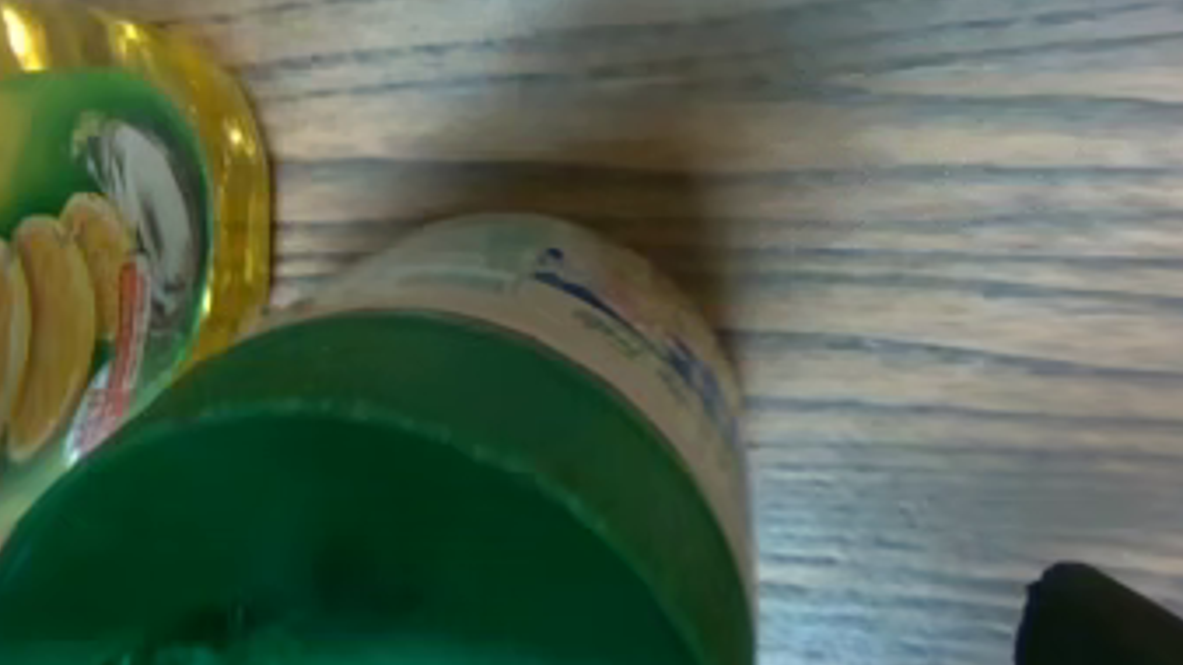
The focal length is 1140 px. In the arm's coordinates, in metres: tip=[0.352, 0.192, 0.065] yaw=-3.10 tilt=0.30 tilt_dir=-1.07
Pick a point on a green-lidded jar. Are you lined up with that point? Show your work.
Green-lidded jar: pixel (369, 603)
Spot straight below the gripper: (522, 618)
Error right in the image: about -0.009 m
Error up in the image: about 0.008 m
Image right, in the arm's axes = (cos(yaw), sin(yaw)) = (cos(-3.10), sin(-3.10)) = (-0.999, -0.042)
Image up, in the arm's axes = (-sin(yaw), cos(yaw)) = (0.042, -0.999)
Move = error right * image right + error up * image up = -0.009 * (-0.999, -0.042) + 0.008 * (0.042, -0.999) = (0.009, -0.008) m
Goal = tip + move = (0.352, 0.192) + (0.009, -0.008) = (0.361, 0.184) m
Length of the move = sqrt(0.009^2 + (-0.008)^2) = 0.012 m
Lined up (within 0.02 m)? 0.012 < 0.02, so yes
